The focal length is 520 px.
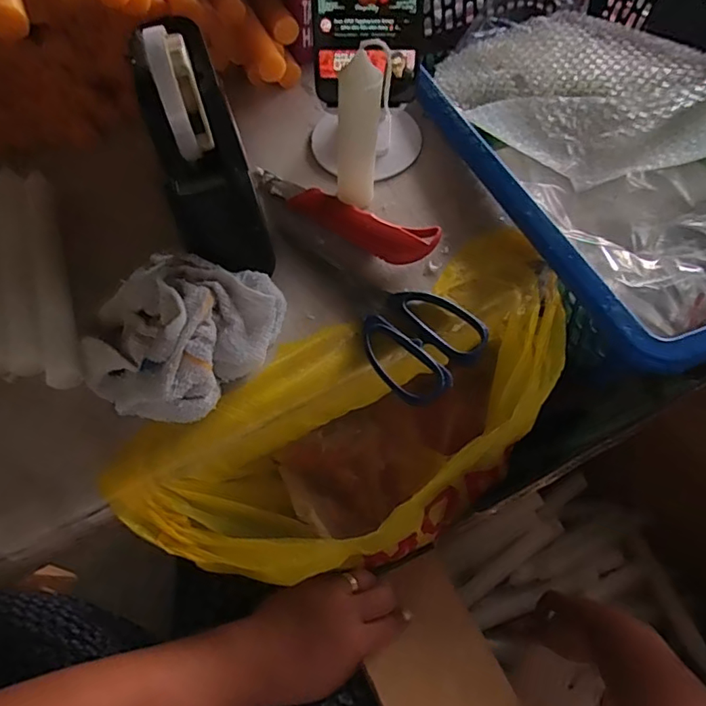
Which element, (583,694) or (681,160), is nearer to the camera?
(681,160)

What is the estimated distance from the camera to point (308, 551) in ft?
1.260

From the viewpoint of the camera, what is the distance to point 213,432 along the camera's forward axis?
0.348m

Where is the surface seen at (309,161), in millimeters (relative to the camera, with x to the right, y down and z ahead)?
(-38, -167, 456)

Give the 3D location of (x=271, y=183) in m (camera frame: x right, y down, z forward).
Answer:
(-0.069, -0.143, 0.442)

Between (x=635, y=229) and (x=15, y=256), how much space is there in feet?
1.728

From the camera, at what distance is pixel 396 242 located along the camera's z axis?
396 millimetres

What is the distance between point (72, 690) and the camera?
11.75 inches

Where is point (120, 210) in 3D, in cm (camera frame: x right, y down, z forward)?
(-19.5, -11.9, 43.8)

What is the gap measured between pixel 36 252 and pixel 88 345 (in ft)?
0.324

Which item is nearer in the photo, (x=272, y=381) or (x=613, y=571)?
(x=272, y=381)

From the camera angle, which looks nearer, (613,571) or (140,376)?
(140,376)

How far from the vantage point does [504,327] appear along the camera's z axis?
40.6cm

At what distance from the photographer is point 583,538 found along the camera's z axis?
0.670m

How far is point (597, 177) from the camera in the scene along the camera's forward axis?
482mm

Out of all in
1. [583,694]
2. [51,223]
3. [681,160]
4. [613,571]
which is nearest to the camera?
[51,223]

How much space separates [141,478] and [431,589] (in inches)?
11.12

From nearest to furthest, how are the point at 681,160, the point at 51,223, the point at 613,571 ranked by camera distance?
the point at 51,223, the point at 681,160, the point at 613,571

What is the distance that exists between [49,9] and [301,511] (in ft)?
1.444

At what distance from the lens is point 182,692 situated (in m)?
0.317

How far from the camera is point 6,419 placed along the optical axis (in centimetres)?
35.3

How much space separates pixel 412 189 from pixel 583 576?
0.516 meters

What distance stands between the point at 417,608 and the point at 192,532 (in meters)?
0.217
